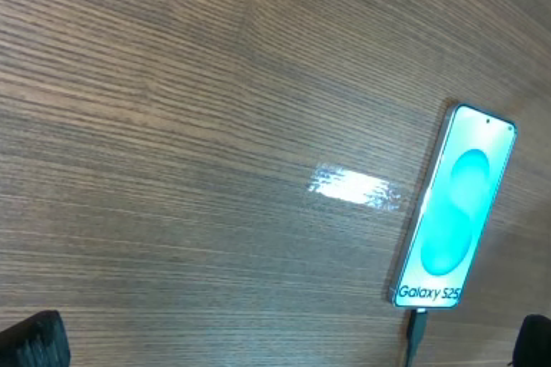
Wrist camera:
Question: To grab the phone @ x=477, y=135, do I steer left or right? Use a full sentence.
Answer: Compared with the jaws, the phone @ x=477, y=135 is off to the right.

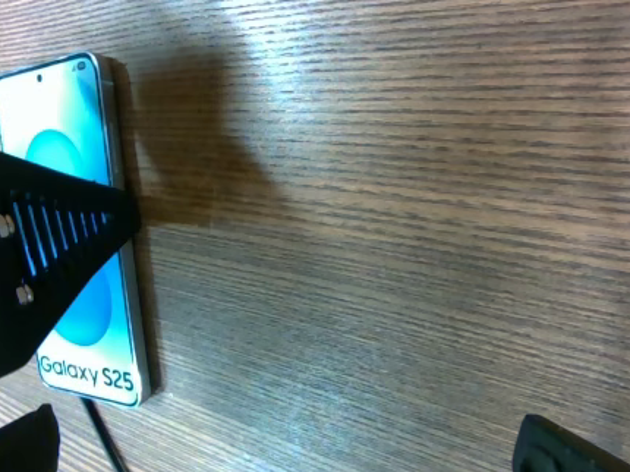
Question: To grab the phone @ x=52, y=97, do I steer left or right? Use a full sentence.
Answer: Compared with the jaws, the phone @ x=52, y=97 is off to the left.

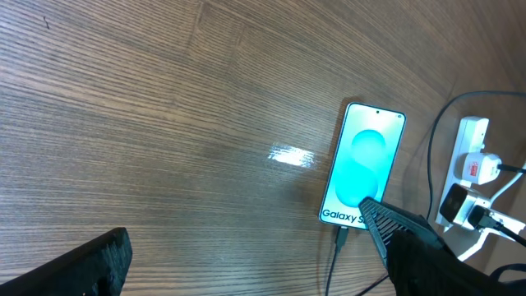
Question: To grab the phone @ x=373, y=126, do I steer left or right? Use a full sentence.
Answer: Compared with the jaws, the phone @ x=373, y=126 is off to the right.

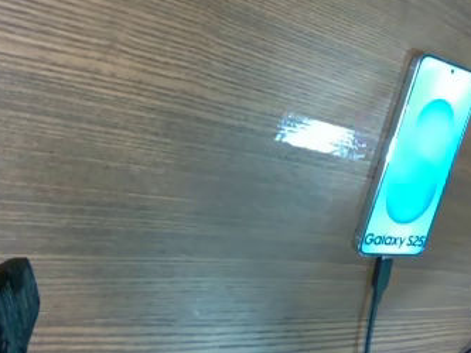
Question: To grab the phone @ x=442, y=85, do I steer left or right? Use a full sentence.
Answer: Compared with the jaws, the phone @ x=442, y=85 is off to the right.

